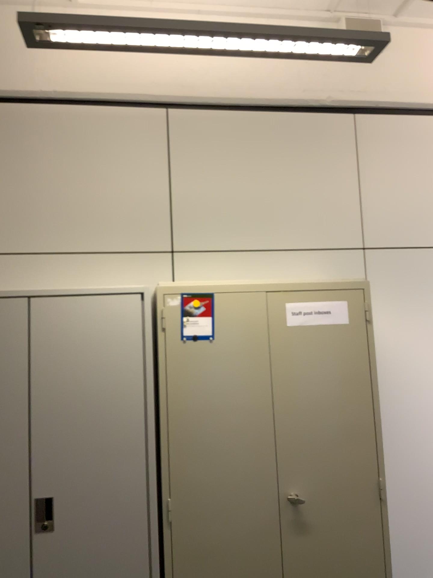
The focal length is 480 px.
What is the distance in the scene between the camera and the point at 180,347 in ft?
6.92

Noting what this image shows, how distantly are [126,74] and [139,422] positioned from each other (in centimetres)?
188

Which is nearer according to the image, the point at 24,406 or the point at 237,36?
the point at 237,36

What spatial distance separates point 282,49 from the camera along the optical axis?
176 centimetres

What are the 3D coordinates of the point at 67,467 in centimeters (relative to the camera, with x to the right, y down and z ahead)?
(-60, 74, 196)

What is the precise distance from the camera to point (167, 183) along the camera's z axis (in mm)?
2705

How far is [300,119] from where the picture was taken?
2.87 metres

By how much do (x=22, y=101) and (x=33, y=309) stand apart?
1.29 meters

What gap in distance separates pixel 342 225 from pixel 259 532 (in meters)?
1.70

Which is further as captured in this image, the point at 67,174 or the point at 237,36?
the point at 67,174

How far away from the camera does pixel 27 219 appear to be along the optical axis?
256cm

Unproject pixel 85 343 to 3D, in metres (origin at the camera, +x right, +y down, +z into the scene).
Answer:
(-0.54, 0.25, 2.03)

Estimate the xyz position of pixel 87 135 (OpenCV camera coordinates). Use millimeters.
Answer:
(-702, -809, 2664)

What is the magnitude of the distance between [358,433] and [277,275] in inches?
35.8

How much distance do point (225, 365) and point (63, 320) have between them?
28.3 inches

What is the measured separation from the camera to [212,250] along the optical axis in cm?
270

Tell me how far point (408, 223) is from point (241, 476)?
1790mm

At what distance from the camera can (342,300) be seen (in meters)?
2.25

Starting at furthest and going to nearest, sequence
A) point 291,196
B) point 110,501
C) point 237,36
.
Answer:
1. point 291,196
2. point 110,501
3. point 237,36

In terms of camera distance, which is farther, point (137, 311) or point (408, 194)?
point (408, 194)

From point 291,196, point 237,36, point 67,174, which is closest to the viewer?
point 237,36

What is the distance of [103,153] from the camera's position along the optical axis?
2.67 meters

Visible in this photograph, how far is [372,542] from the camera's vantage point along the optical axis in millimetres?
2129
